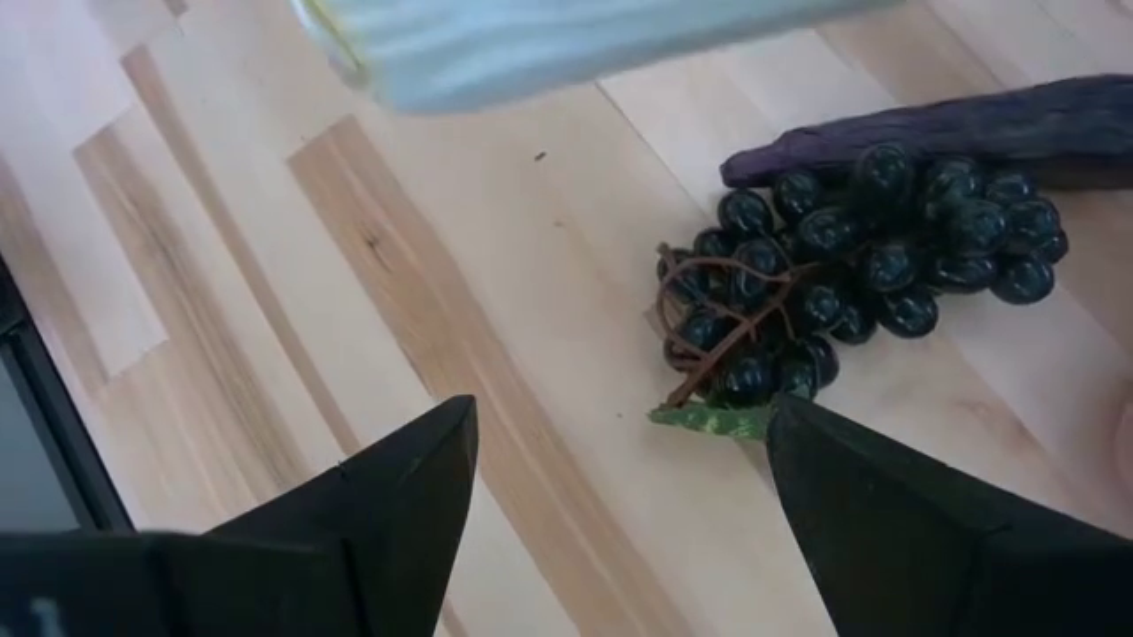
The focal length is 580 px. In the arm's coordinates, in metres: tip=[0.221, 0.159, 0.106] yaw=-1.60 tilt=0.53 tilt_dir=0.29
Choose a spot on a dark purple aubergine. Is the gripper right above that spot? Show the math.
Dark purple aubergine: pixel (1052, 130)
Going straight down, the gripper lands at: (650, 412)
Offset right in the image ≈ 0.133 m
Offset up in the image ≈ 0.091 m
Image right, in the arm's axes = (cos(yaw), sin(yaw)) = (cos(-1.60), sin(-1.60)) = (-0.029, -1.000)
Image up, in the arm's axes = (-sin(yaw), cos(yaw)) = (1.000, -0.029)
Move = offset right * image right + offset up * image up = 0.133 * (-0.029, -1.000) + 0.091 * (1.000, -0.029) = (0.087, -0.136) m
Goal = tip + move = (0.221, 0.159) + (0.087, -0.136) = (0.308, 0.023) m
Length of the move = sqrt(0.087^2 + (-0.136)^2) = 0.161 m
Lined up (within 0.02 m)? 0.161 >= 0.02, so no
